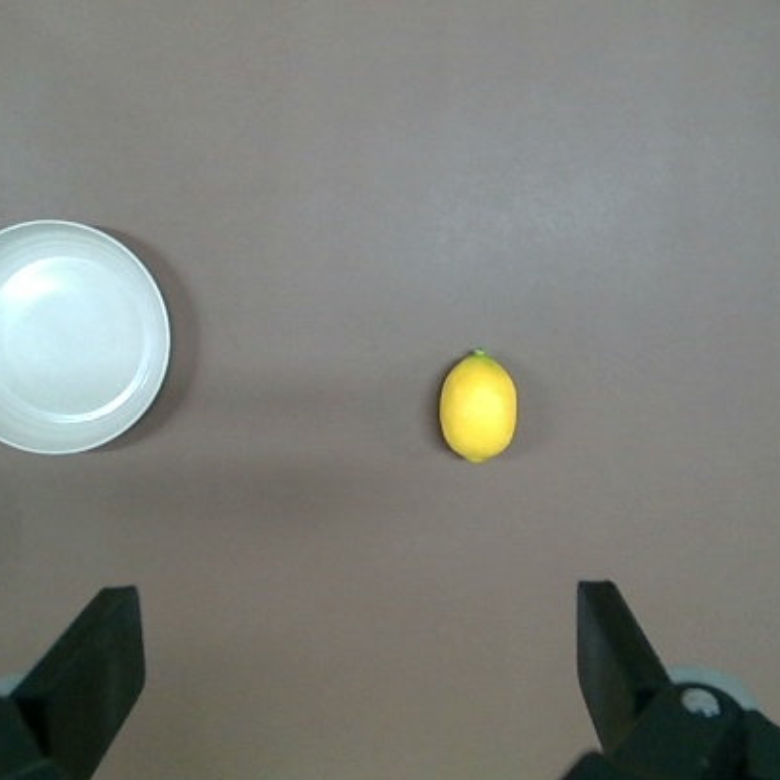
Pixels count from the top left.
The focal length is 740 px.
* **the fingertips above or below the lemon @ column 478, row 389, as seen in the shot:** below
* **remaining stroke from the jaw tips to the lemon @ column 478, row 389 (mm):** 428
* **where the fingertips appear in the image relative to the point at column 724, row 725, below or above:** above
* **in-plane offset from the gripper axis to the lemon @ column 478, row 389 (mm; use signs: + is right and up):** (70, -42)
